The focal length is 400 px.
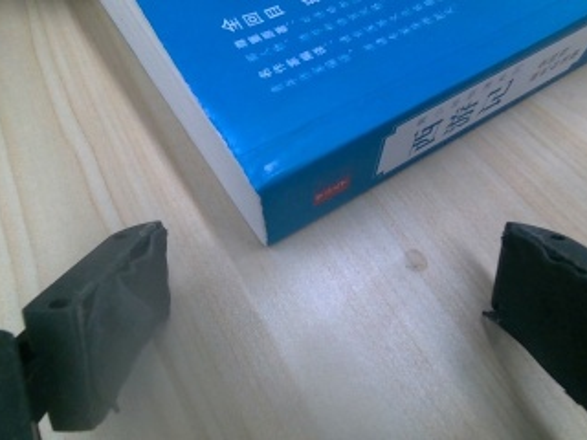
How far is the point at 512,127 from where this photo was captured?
0.128m

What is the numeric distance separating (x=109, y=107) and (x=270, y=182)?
8.3 centimetres

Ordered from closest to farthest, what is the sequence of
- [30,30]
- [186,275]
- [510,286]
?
[510,286]
[186,275]
[30,30]

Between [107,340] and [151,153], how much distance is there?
0.242 feet

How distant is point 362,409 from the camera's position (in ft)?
0.292

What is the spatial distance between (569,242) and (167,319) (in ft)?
0.296

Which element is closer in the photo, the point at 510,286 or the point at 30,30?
the point at 510,286

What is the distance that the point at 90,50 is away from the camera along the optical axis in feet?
0.489

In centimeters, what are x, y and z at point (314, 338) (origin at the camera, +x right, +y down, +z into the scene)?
(0.5, 2.9, 9.7)

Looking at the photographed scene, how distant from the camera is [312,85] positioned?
9.4cm

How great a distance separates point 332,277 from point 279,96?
4.8 centimetres

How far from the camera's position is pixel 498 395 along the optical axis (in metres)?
0.090

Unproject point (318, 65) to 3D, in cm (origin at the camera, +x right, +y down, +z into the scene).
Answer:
(0.6, -3.8, 9.7)

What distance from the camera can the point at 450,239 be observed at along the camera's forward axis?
0.109 metres

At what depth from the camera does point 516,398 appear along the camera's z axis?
0.090m

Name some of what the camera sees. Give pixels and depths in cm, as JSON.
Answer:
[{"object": "book", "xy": [347, 101], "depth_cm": 9.3}]

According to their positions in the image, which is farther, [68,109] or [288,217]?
[68,109]

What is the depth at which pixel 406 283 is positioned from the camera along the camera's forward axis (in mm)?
103
